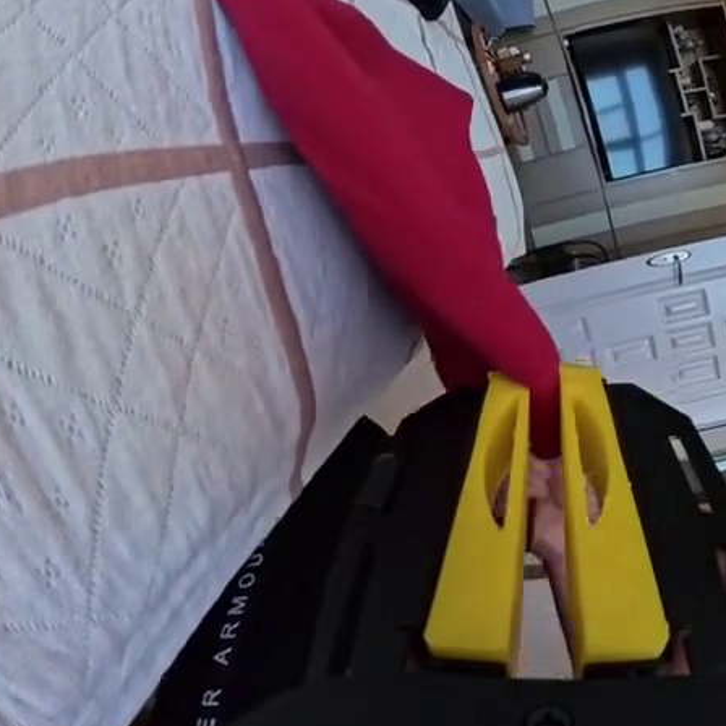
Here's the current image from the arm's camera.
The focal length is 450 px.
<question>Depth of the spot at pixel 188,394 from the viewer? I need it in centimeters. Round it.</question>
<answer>17cm</answer>
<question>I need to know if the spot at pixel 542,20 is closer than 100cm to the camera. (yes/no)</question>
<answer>no</answer>
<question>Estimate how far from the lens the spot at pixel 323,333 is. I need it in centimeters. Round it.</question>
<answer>25cm</answer>
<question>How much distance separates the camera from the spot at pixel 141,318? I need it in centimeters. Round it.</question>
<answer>15cm</answer>
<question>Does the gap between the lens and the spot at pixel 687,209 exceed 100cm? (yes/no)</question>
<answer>yes</answer>
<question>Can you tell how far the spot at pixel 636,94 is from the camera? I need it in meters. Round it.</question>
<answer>2.77m</answer>
